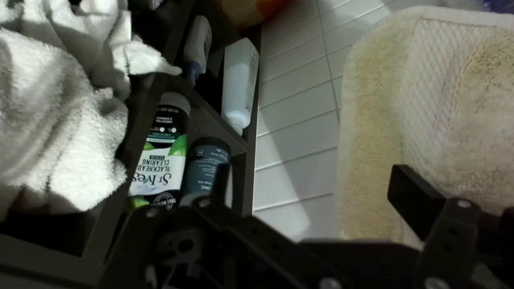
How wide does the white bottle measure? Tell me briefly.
The estimated width of the white bottle is 6.0 cm.
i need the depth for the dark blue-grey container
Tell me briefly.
The camera sees the dark blue-grey container at a depth of 42.5 cm.
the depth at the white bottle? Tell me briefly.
The z-distance from the camera to the white bottle is 53.6 cm.
